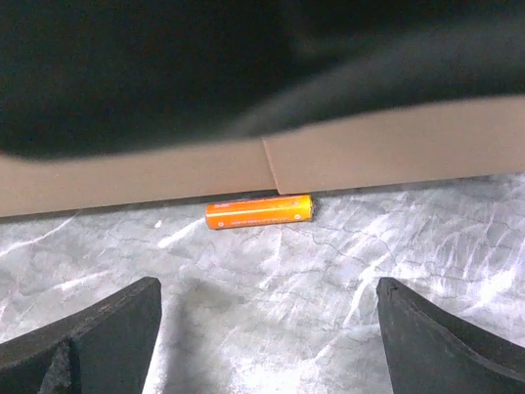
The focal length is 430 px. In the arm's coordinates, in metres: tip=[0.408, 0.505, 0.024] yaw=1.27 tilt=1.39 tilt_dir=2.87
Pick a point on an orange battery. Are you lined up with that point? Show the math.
Orange battery: at (288, 209)
Spot straight below the gripper: (274, 298)
Error right in the image ~ 0.007 m
Error up in the image ~ 0.032 m
Image right, in the arm's axes = (cos(yaw), sin(yaw)) = (cos(1.27), sin(1.27)) = (0.296, 0.955)
Image up, in the arm's axes = (-sin(yaw), cos(yaw)) = (-0.955, 0.296)
Move = error right * image right + error up * image up = 0.007 * (0.296, 0.955) + 0.032 * (-0.955, 0.296) = (-0.028, 0.016) m
New position = tip + move = (0.408, 0.505) + (-0.028, 0.016) = (0.380, 0.521) m
Length of the move = sqrt((-0.028)**2 + 0.016**2) = 0.032 m
Lined up (within 0.02 m)? 0.032 >= 0.02, so no
